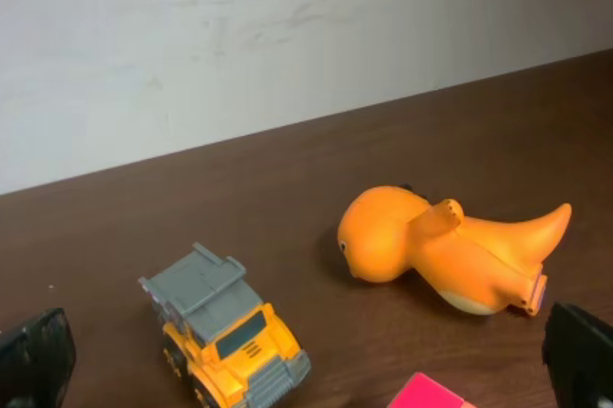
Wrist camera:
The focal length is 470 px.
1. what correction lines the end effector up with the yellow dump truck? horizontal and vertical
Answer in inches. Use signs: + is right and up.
(-1.4, -5.2)
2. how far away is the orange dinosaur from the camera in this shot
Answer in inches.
10.7
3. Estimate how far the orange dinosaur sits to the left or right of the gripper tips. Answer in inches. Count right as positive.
4.1
